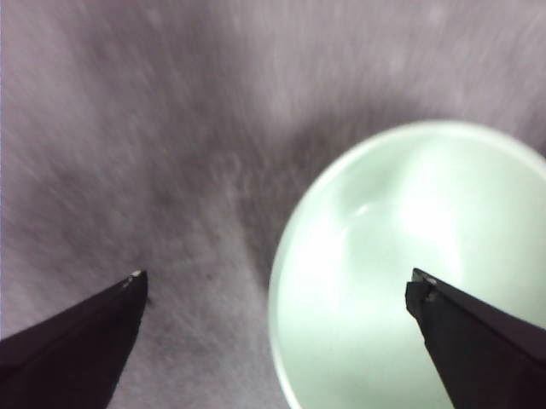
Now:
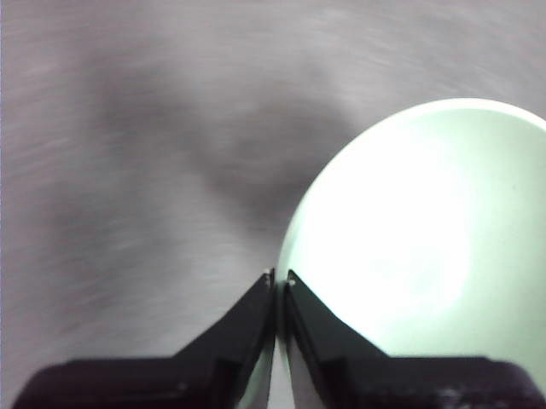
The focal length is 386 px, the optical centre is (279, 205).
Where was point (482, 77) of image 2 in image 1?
out of view
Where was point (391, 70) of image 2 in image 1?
out of view
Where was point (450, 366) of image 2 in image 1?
on the gripper
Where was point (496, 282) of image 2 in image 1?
out of view
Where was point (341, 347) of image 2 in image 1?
on the gripper
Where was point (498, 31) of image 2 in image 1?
out of view
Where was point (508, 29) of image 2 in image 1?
out of view
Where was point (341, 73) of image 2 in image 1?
out of view
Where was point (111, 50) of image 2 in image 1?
out of view
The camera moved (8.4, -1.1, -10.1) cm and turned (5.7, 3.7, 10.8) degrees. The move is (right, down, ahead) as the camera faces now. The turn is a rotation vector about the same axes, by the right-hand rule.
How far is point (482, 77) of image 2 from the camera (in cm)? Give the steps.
Match in image 1: out of view, so can't triangulate
Depth by eye ≈ 39.8 cm
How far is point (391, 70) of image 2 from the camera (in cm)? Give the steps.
Match in image 1: out of view, so can't triangulate
Depth by eye ≈ 37.7 cm
